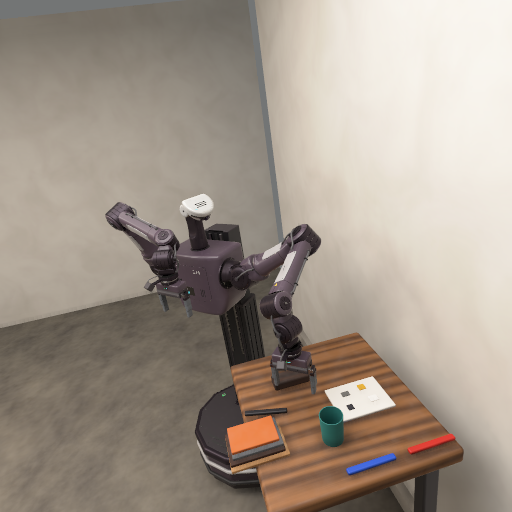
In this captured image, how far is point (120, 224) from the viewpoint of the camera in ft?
4.608

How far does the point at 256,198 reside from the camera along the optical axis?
12.998 ft

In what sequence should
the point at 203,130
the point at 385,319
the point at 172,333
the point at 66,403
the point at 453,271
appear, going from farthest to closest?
the point at 203,130, the point at 172,333, the point at 66,403, the point at 385,319, the point at 453,271

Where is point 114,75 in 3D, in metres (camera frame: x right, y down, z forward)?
(-1.278, -1.631, 3.269)

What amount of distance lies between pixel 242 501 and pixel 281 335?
1.233m

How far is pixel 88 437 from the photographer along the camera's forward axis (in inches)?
89.32

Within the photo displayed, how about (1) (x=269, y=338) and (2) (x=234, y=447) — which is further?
(1) (x=269, y=338)

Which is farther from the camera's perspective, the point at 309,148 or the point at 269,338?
the point at 269,338

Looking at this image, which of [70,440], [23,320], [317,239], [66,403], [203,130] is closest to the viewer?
[317,239]

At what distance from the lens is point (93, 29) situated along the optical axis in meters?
3.119

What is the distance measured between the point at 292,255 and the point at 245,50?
3029mm

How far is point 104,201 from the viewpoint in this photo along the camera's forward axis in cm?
361.5

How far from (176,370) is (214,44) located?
2.912 metres

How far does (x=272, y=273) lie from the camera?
408.5cm

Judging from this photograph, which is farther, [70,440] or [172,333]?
[172,333]

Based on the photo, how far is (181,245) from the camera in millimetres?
1563

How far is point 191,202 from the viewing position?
1.379 metres

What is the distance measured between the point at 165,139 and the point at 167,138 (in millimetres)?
22

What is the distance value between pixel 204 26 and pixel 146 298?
2740mm

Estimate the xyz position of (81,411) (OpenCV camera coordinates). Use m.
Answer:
(-1.201, 1.070, 2.490)

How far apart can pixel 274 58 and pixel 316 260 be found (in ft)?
3.962

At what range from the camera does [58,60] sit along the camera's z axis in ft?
10.292

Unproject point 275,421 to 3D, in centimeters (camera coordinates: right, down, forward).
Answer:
(5.9, 50.3, 110.1)
